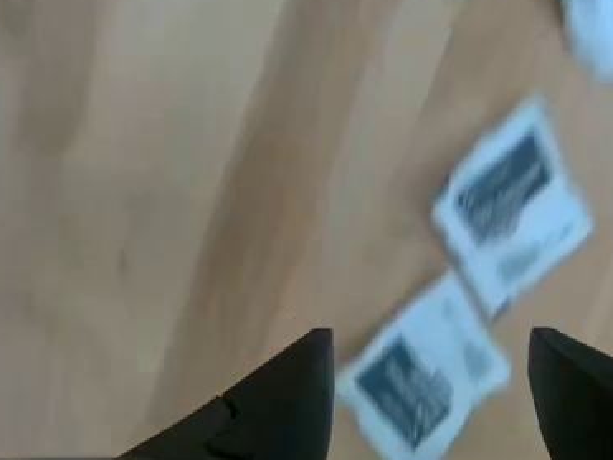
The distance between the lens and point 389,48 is 149 mm.
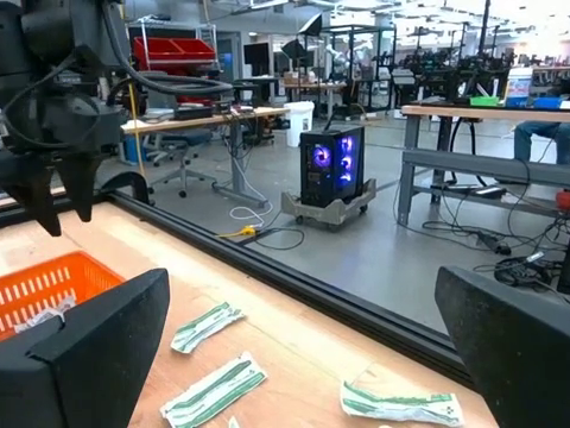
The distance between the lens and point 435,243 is 2111 mm.
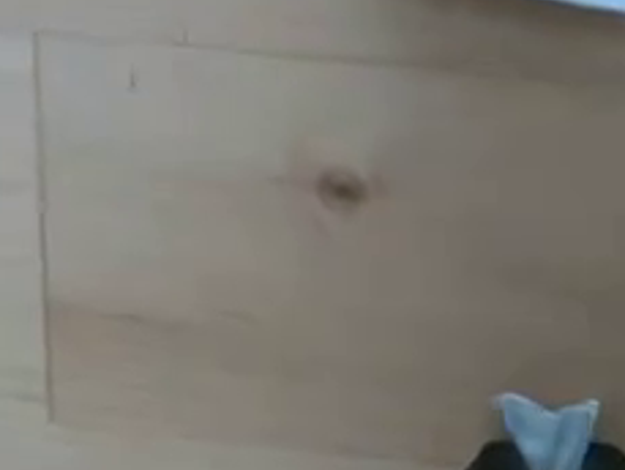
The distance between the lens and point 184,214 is 96 mm.
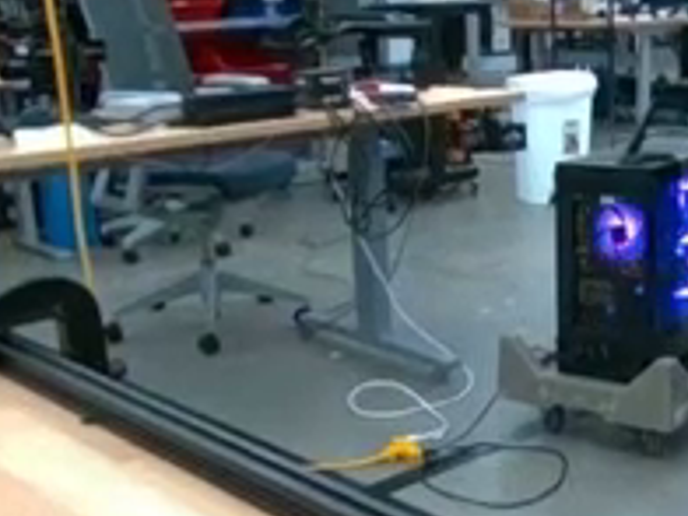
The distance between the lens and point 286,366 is 2906 mm.
